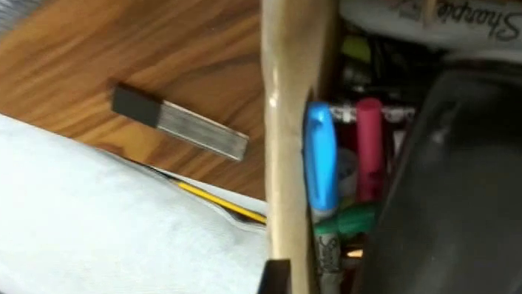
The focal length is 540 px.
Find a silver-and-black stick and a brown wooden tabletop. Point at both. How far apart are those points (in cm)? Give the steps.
Silver-and-black stick: pixel (182, 123), depth ~ 27.8 cm
Brown wooden tabletop: pixel (169, 29), depth ~ 25.4 cm
Offset in the image plane ~ 4.0 cm
Depth offset = 27.8 - 25.4 = 2.4 cm
Straight-line distance = sqrt(offset in the image plane**2 + depth offset**2) = sqrt(4.0**2 + 2.4**2) = 4.7 cm
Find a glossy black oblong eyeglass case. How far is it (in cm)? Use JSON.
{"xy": [482, 222], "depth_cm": 17.6}
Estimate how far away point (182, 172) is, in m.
0.297
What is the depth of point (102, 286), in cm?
73.2
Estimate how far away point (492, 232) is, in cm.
17.6
